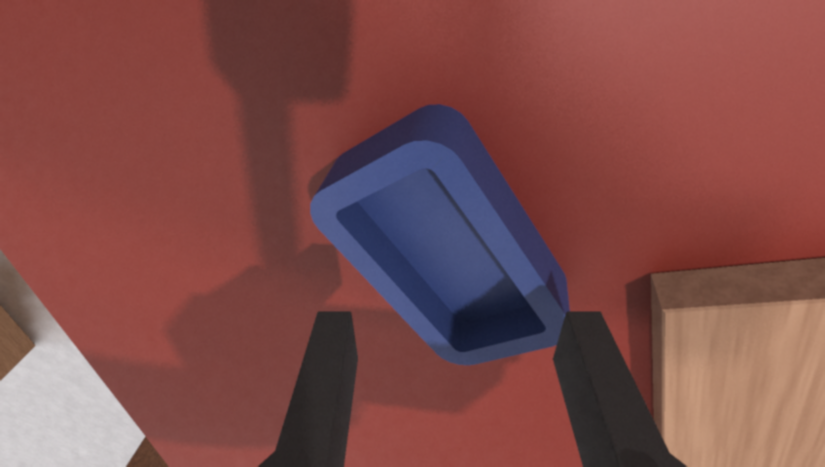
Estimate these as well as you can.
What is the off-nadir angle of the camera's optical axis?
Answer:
Roughly 41°
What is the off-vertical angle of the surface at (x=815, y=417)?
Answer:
Roughly 90°
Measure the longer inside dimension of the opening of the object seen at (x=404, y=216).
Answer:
Roughly 0.074 metres
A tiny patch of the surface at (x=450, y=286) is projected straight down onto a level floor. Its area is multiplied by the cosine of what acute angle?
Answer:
Roughly 0°
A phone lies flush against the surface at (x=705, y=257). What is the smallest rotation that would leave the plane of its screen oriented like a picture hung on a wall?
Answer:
Roughly 90°
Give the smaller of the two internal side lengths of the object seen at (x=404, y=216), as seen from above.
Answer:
Roughly 0.036 metres
